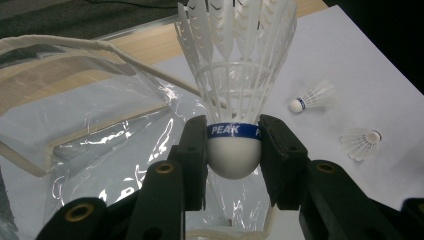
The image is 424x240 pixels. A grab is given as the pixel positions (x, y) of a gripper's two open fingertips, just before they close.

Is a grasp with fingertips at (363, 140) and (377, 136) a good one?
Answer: Yes

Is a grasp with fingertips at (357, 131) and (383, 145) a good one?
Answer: Yes

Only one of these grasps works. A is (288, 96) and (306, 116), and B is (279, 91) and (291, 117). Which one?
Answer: A

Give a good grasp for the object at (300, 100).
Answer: [[310, 79], [326, 111]]

